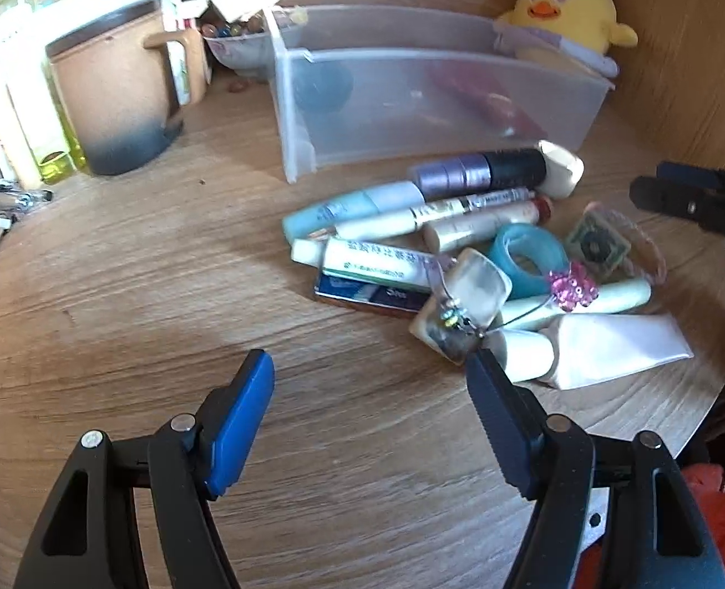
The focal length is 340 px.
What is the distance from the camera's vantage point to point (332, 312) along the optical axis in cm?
14.3

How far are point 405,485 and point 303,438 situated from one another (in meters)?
0.039

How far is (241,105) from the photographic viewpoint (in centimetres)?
24.4

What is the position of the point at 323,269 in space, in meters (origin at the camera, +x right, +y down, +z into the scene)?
(-0.015, -0.010, 0.132)

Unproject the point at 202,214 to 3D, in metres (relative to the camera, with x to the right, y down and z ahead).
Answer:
(-0.089, -0.043, 0.171)

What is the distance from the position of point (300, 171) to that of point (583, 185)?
0.207 metres

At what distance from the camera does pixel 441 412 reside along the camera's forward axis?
0.396 ft

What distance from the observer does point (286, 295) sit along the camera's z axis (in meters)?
0.146

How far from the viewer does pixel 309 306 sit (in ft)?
0.471

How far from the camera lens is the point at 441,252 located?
0.156 metres

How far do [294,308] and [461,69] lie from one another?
0.154 m

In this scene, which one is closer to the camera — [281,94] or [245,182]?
[281,94]

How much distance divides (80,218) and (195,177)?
9.0cm

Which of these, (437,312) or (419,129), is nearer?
(437,312)

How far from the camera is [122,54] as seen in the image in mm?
123

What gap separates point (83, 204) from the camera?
17.2cm
